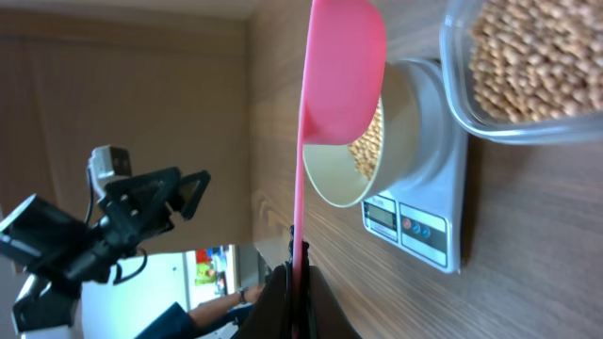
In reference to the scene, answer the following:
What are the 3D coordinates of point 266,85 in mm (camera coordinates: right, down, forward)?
(-91, -237, 865)

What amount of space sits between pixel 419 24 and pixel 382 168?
0.183 m

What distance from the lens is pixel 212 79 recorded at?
99.7 cm

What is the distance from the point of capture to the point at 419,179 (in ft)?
0.997

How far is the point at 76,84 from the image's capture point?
34.27 inches

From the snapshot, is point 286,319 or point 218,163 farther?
point 218,163

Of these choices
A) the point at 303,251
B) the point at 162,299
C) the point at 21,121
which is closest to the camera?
the point at 303,251

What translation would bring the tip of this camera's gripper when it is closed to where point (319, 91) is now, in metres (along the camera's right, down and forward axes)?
(0.009, -0.066, 0.029)

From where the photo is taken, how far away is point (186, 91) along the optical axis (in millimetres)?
975

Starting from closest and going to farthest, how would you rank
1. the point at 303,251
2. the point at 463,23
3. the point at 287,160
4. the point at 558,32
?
1. the point at 303,251
2. the point at 558,32
3. the point at 463,23
4. the point at 287,160

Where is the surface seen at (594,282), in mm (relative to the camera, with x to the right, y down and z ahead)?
(205, 79, 210)

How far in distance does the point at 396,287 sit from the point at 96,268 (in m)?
0.389

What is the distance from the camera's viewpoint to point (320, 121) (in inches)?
5.10

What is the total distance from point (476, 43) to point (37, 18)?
1.068 meters

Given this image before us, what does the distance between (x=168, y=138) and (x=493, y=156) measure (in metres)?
0.924

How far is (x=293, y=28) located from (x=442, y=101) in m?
0.474

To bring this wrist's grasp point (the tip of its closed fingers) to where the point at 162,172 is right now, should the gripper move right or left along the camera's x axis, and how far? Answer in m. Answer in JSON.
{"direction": "left", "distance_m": 0.153}

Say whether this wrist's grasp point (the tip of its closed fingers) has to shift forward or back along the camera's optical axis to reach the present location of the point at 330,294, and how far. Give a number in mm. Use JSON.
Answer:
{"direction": "back", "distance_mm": 22}

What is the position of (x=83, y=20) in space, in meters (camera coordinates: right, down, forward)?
(-0.603, -0.418, 0.848)

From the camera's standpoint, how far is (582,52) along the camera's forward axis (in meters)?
0.180

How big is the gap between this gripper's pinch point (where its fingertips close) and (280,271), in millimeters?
13

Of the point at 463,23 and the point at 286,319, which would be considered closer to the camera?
the point at 286,319

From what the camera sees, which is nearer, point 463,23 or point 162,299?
point 463,23

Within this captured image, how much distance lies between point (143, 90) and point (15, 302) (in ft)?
2.320

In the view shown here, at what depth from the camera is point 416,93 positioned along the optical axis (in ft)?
0.935

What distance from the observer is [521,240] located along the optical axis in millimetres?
252

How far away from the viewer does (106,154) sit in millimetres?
384
